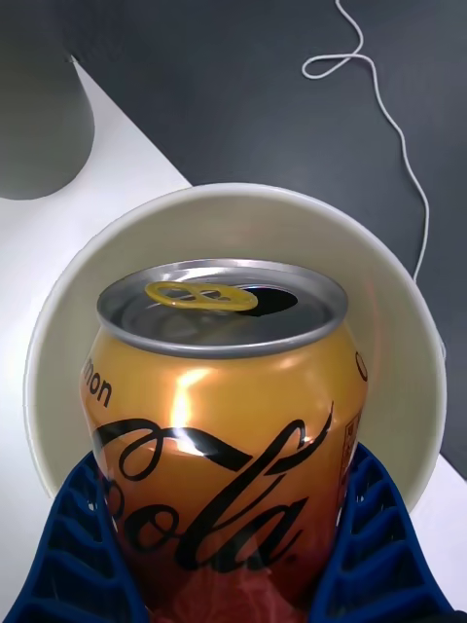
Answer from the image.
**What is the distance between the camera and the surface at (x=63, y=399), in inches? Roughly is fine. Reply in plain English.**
The surface at (x=63, y=399) sits 8 inches from the camera.

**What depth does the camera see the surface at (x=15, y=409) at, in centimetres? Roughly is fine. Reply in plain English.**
From the lens, the surface at (x=15, y=409) is about 42 centimetres away.

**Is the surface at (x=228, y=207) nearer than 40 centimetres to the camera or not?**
Yes

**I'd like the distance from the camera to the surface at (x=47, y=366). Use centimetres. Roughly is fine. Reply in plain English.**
The camera sees the surface at (x=47, y=366) at a depth of 20 centimetres.

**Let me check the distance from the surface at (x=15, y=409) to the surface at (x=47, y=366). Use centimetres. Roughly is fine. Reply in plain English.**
The surface at (x=15, y=409) and the surface at (x=47, y=366) sit about 27 centimetres from each other.

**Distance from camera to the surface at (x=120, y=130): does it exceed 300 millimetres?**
Yes

